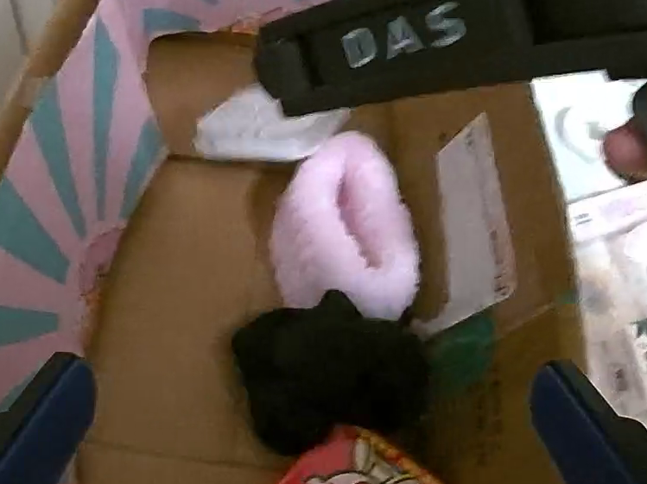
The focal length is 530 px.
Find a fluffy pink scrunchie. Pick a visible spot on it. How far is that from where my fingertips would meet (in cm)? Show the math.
Where the fingertips would meet: at (308, 378), depth ≈ 13.1 cm
Fluffy pink scrunchie: at (326, 241), depth ≈ 20.9 cm
Forward = object depth - fingertip depth = 20.9 - 13.1 = 7.8 cm
Right of the fingertips ≈ 0.7 cm
Down from the fingertips ≈ -3.4 cm
Distance = √(forward² + right² + down²) = √(7.8² + 0.7² + (-3.4)²) = 8.5 cm
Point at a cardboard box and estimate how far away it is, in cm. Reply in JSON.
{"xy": [163, 474], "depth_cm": 18.3}
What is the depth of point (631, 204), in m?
0.29
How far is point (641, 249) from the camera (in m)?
0.27
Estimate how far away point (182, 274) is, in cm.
22.4
